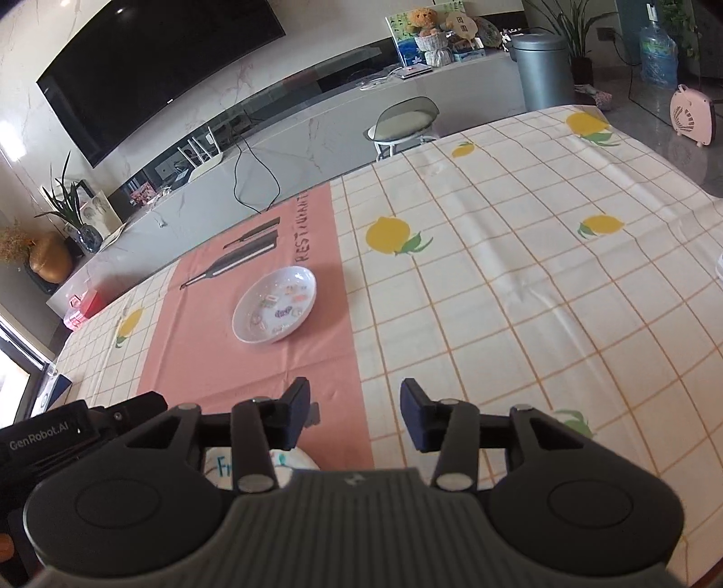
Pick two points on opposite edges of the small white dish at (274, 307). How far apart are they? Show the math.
Actual size ≈ 9.8 cm
Edge pixels: (236, 336), (314, 276)
Size in the image = sqrt((314 - 236)^2 + (336 - 276)^2) = 98 px
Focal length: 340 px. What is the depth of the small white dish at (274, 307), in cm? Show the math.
Depth = focal length * actual size / size in the image = 340 * 9.8 / 98 = 34.0 cm
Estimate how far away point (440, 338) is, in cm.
24.9
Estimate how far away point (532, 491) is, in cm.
5.0
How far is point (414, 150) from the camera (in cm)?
46.7
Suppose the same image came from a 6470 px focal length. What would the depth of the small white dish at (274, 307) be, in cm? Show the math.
Depth = focal length * actual size / size in the image = 6470 * 9.8 / 98 = 647.0 cm
